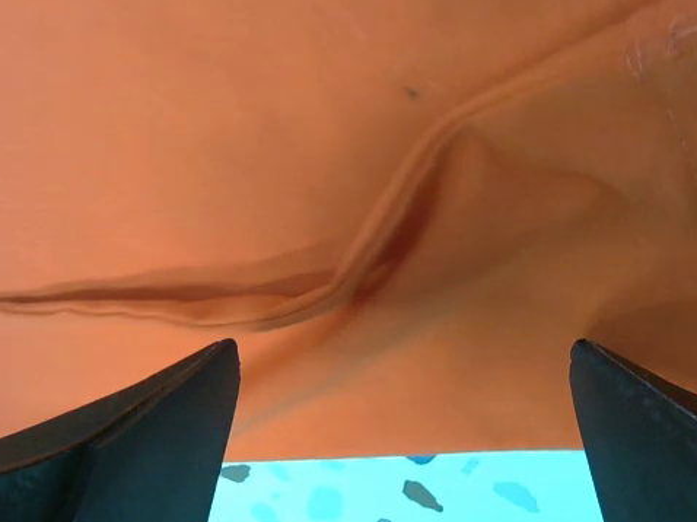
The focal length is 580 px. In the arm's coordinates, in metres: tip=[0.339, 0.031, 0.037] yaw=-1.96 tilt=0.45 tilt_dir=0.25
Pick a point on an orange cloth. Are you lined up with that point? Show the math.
Orange cloth: at (414, 158)
Spot straight below the gripper: (422, 313)
Offset right in the image ≈ -0.002 m
Offset up in the image ≈ 0.046 m
Image right, in the arm's axes = (cos(yaw), sin(yaw)) = (cos(-1.96), sin(-1.96)) = (-0.379, -0.925)
Image up, in the arm's axes = (-sin(yaw), cos(yaw)) = (0.925, -0.379)
Move = offset right × image right + offset up × image up = -0.002 × (-0.379, -0.925) + 0.046 × (0.925, -0.379) = (0.043, -0.016) m
Goal = tip + move = (0.339, 0.031) + (0.043, -0.016) = (0.382, 0.015) m
Distance to move = √(0.043² + (-0.016)²) = 0.046 m
Lined up (within 0.02 m)? 0.046 ≥ 0.02, so no
